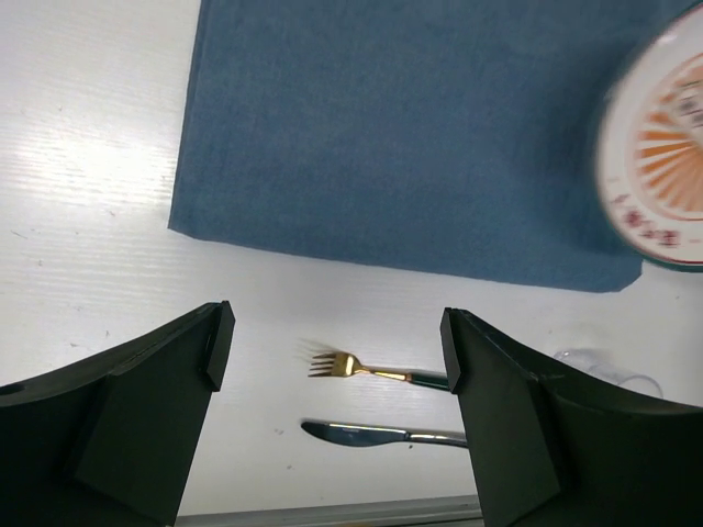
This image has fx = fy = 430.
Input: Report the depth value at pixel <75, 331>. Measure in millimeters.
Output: 339mm
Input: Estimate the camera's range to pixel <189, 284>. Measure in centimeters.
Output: 35.7cm
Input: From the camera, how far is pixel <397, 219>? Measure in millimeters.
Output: 391mm
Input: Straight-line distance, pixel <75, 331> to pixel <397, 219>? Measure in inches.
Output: 11.1in
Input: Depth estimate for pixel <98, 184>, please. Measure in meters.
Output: 0.326m
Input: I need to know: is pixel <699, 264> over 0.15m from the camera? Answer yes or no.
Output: yes
